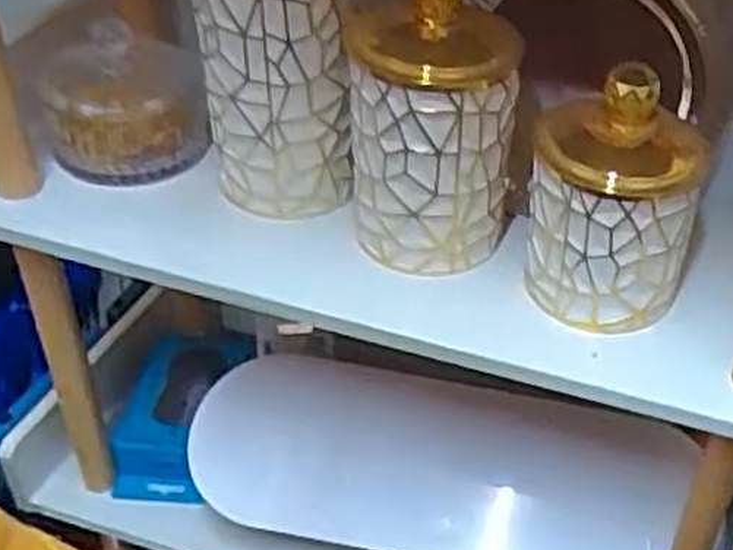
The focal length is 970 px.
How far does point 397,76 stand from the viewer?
558 millimetres

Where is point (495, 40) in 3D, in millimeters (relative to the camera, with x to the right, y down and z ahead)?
(76, -138, 563)

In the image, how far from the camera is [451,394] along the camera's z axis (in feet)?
2.726

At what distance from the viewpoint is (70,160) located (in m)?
0.735

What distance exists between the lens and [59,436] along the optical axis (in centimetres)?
90.1

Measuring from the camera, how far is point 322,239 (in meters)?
0.669

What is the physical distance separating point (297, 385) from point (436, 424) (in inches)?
4.82

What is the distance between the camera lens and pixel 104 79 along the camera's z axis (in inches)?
28.40

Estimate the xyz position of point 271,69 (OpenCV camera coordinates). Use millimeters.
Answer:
(-55, -127, 618)

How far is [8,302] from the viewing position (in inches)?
40.23

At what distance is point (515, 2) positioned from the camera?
754 millimetres

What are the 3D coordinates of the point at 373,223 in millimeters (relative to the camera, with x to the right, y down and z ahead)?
(7, -34, 635)

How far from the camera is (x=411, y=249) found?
632 millimetres

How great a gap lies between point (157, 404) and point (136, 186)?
267 mm

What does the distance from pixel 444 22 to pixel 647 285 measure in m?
0.201
